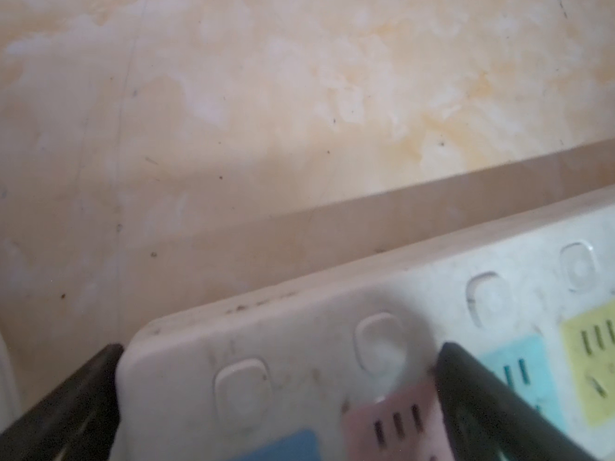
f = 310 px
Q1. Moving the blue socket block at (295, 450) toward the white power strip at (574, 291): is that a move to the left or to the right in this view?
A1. right

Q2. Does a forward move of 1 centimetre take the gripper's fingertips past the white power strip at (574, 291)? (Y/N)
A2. N

